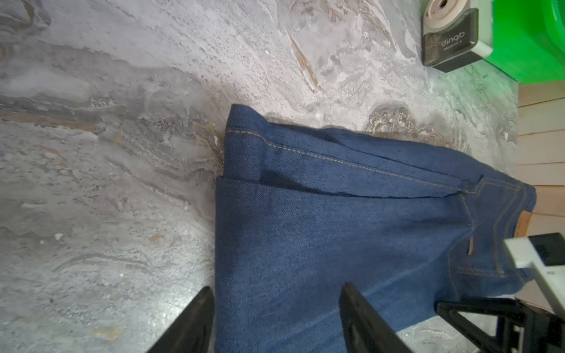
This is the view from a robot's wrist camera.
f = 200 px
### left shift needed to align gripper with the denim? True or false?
False

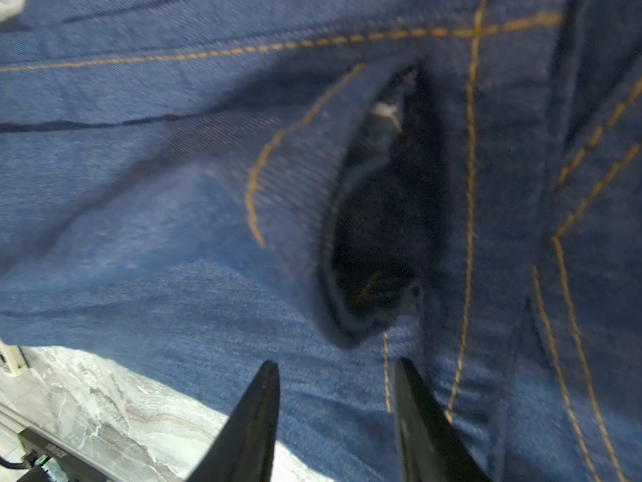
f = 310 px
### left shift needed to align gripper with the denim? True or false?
True

